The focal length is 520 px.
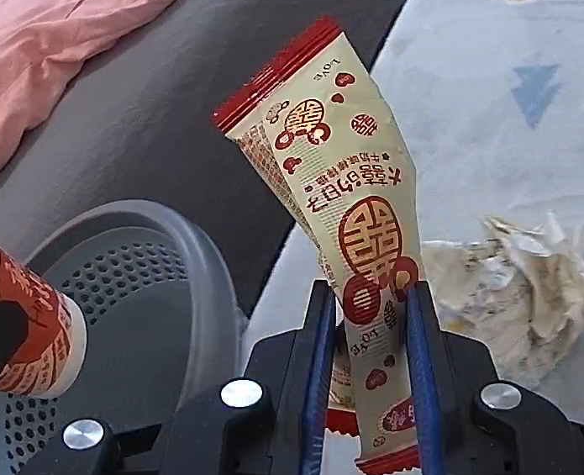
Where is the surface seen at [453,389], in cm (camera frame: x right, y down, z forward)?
(2.5, 2.5, 7.9)

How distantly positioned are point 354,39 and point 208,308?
573 millimetres

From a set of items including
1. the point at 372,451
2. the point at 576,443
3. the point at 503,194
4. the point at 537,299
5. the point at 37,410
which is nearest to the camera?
the point at 576,443

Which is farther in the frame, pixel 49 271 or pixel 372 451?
pixel 49 271

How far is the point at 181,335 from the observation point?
50.0 cm

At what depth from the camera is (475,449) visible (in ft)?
0.226

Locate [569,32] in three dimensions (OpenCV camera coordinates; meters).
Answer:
(0.188, -0.138, 0.296)

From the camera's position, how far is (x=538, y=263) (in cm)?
19.3

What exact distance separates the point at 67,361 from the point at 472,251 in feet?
0.591

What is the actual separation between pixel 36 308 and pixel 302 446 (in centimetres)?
16.1

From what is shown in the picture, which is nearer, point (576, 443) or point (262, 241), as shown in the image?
point (576, 443)

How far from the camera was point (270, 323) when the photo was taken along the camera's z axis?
283 millimetres

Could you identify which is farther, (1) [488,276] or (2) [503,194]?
(2) [503,194]

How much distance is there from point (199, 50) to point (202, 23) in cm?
3.6

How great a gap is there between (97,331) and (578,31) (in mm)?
473

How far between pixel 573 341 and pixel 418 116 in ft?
0.599

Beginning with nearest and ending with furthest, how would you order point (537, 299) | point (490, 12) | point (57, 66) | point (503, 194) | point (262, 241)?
point (537, 299) < point (503, 194) < point (490, 12) < point (57, 66) < point (262, 241)

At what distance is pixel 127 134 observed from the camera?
1.585 ft

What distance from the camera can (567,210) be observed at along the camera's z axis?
236mm

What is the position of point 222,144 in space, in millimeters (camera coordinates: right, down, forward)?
(-78, -100, 558)

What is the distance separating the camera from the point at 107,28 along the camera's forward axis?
50.8cm

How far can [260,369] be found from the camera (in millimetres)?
93

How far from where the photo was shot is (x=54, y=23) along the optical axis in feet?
1.618
